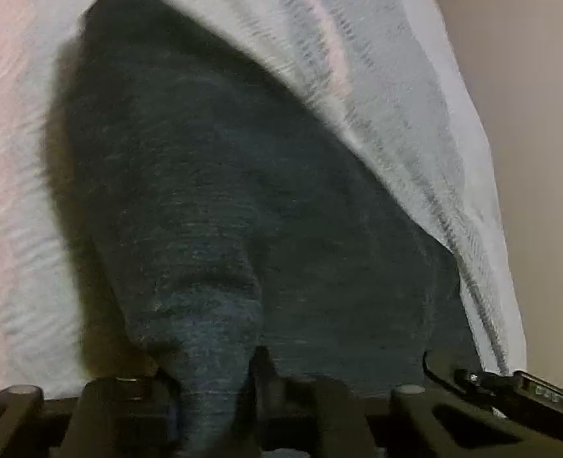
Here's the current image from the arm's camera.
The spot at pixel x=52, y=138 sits 163 millimetres from the camera.
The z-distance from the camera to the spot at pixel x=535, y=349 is 1401 millimetres.
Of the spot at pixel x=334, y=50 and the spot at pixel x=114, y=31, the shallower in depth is the spot at pixel x=114, y=31.
